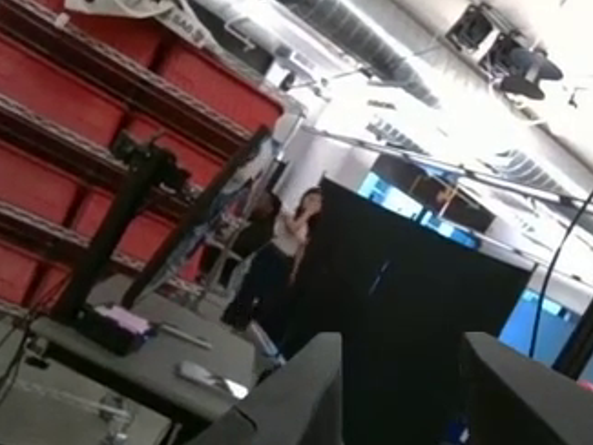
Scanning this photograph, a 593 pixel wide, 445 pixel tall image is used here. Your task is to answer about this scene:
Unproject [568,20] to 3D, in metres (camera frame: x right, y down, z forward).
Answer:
(1.659, -1.229, 3.542)

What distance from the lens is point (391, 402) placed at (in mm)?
3698

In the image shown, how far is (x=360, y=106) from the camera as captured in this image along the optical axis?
18.149 ft

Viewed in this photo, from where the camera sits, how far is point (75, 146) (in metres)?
2.238

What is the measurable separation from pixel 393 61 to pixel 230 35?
153.4cm

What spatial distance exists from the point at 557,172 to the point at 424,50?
1.537 metres

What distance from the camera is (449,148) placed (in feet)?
17.584

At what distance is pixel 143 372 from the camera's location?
1151 millimetres

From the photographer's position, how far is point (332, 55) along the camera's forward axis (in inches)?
209.50

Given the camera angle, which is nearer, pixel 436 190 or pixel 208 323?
pixel 208 323

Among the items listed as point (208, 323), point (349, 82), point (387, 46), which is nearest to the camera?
point (208, 323)

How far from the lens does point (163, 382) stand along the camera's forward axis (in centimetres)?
115.5

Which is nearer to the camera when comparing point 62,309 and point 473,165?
point 62,309

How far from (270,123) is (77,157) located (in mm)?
809

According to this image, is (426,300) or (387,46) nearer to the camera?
(426,300)

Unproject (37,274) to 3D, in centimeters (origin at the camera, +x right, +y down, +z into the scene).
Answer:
(-97.9, 20.1, 231.6)

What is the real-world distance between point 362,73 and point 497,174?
148.8cm

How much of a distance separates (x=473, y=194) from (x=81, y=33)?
3902 millimetres

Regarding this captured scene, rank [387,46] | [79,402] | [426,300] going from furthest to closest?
[387,46] → [426,300] → [79,402]

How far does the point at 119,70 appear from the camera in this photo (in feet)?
7.366

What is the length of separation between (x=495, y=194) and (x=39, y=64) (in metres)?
4.024

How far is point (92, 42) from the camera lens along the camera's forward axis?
7.097ft

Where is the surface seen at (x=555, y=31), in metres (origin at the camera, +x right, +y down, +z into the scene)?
(1.667, -1.226, 3.741)
